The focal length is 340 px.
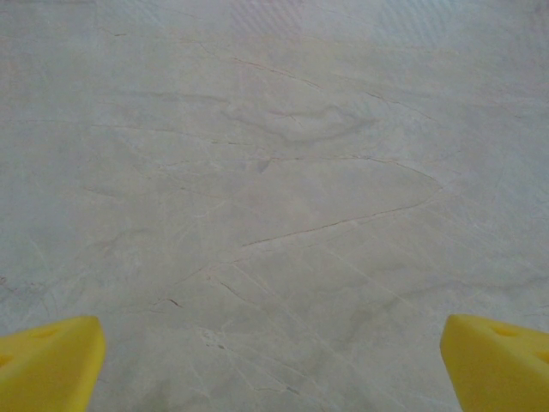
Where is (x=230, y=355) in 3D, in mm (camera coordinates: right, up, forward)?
(-16, -59, 134)

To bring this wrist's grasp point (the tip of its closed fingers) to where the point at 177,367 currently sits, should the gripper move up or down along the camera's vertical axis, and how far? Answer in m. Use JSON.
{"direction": "down", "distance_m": 0.028}

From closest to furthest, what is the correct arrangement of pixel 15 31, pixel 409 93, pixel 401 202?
1. pixel 401 202
2. pixel 409 93
3. pixel 15 31

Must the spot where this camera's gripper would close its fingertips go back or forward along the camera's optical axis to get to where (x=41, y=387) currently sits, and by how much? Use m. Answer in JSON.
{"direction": "back", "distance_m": 0.023}

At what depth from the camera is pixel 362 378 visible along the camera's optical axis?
13.2 cm

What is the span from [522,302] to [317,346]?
0.099 metres

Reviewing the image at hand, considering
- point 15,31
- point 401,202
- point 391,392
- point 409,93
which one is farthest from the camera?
point 15,31

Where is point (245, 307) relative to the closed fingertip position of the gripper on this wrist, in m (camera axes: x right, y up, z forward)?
(-0.011, -0.008, 0.053)

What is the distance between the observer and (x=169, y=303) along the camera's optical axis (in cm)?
14.6

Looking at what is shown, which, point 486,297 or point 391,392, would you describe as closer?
point 391,392

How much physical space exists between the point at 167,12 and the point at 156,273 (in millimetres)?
249

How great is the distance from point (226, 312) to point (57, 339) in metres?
0.076

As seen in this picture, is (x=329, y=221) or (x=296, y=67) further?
(x=296, y=67)

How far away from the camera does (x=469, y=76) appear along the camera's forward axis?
259mm

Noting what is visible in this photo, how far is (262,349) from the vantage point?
0.448 feet

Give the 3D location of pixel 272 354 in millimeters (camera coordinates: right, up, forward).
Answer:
(1, -60, 135)

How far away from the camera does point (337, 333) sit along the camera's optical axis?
0.142m

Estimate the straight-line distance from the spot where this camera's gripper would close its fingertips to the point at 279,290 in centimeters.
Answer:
5.9

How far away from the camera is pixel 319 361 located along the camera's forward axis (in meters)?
0.135

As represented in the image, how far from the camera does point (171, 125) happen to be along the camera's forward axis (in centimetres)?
21.0

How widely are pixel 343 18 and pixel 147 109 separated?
7.89 inches

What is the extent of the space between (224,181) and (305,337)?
92mm

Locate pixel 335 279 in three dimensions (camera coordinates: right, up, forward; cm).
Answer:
(3.1, -3.3, 15.6)

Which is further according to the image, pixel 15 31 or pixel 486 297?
pixel 15 31

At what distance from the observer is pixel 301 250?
16.4 centimetres

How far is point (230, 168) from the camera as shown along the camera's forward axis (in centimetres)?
19.2

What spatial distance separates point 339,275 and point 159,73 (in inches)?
7.49
